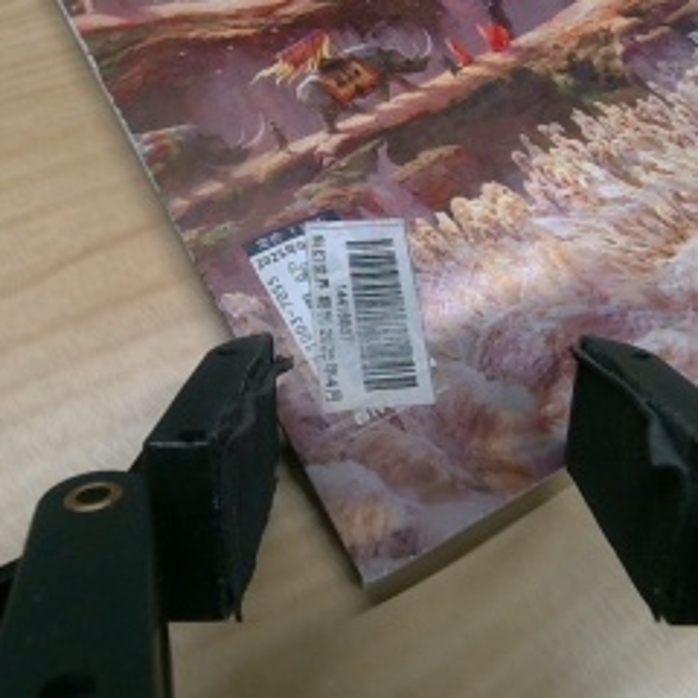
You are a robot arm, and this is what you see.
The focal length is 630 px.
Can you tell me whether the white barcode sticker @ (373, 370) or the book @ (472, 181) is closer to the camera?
white barcode sticker
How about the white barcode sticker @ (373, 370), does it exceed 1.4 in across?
No
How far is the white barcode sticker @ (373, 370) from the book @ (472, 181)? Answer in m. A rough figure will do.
0.05
